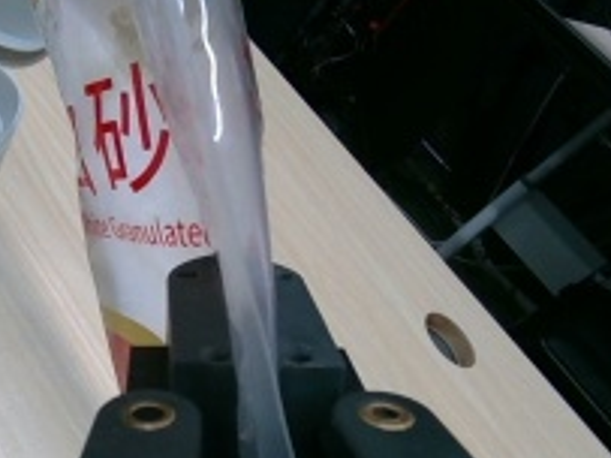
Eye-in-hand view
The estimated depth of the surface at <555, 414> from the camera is 549 millimetres.
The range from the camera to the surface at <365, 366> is 437 millimetres.
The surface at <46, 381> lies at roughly 278 millimetres from the camera.
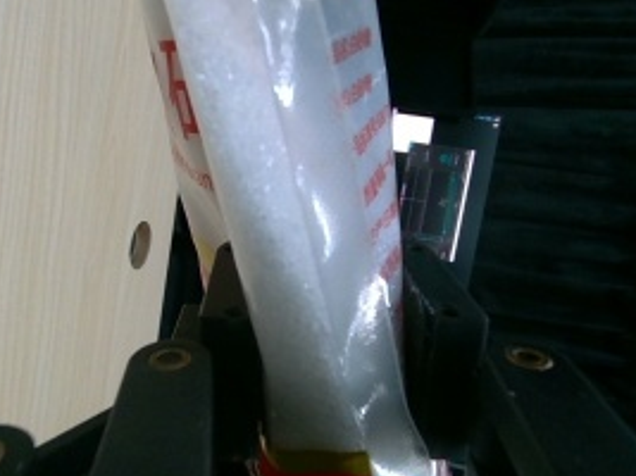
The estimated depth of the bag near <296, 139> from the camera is 69 millimetres.
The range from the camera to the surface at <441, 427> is 82 millimetres.
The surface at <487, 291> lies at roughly 1878 millimetres from the camera.
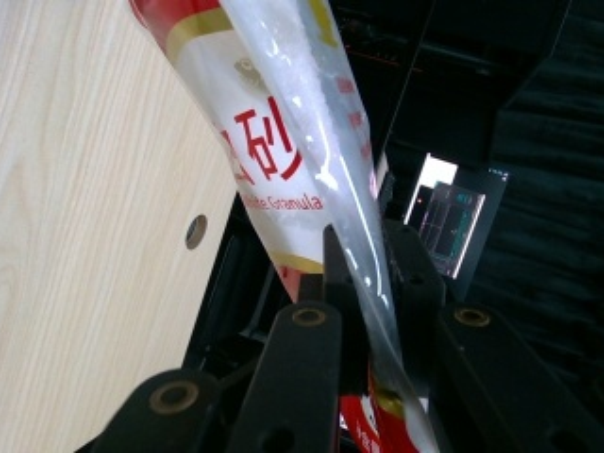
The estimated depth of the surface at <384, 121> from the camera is 1164 millimetres.
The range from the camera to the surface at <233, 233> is 1286 millimetres.
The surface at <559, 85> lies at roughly 1660 millimetres from the camera.
